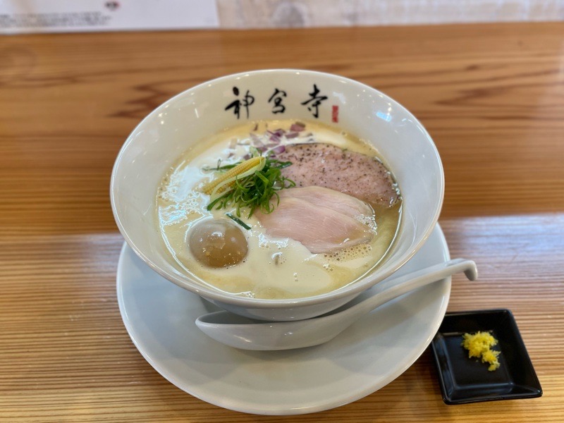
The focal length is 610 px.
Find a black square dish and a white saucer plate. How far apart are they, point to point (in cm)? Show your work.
Black square dish: at (476, 371), depth ≈ 40.6 cm
White saucer plate: at (289, 368), depth ≈ 38.6 cm
Difference in the image plane ≈ 12.4 cm
Depth difference = 40.6 − 38.6 = 2.0 cm
Distance = √(difference in the image plane² + depth difference²) = √(12.4² + 2.0²) = 12.6 cm
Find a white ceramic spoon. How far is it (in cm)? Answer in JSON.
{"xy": [327, 322], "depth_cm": 38.4}
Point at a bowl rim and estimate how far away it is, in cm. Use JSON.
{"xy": [273, 302], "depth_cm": 34.6}
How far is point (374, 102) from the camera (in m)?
0.48
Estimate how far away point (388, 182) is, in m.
0.48
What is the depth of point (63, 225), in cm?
52.6
